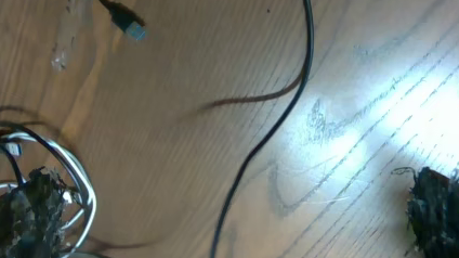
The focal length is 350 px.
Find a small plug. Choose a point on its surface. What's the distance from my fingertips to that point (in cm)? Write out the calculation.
Where the fingertips would meet: at (227, 206), depth ~ 9.5 cm
Small plug: at (127, 20), depth ~ 30.3 cm
Forward = object depth - fingertip depth = 30.3 - 9.5 = 20.8 cm
Right of the fingertips ~ -8.7 cm
Down from the fingertips ~ -8.5 cm
Straight-line distance = sqrt(forward**2 + right**2 + down**2) = sqrt(20.8**2 + (-8.7)**2 + (-8.5)**2) = 24.1 cm
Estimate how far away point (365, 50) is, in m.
0.29
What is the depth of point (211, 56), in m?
0.31
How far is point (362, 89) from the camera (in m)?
0.30
